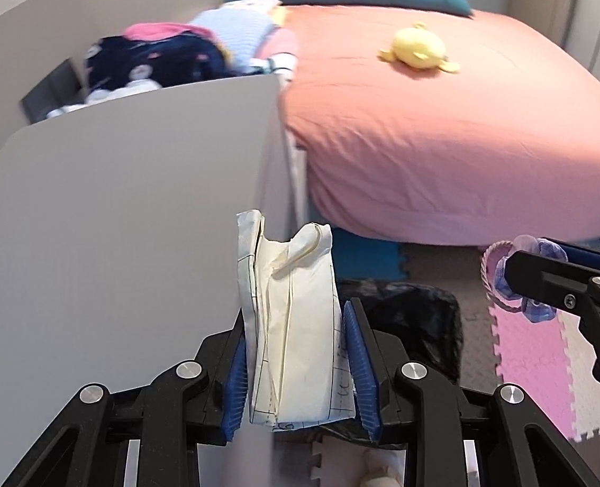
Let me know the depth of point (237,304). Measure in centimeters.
18cm
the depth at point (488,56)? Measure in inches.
39in
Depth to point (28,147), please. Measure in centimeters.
34cm
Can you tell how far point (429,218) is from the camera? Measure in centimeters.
90cm
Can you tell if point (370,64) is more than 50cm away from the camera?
yes
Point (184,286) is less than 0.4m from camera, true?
yes
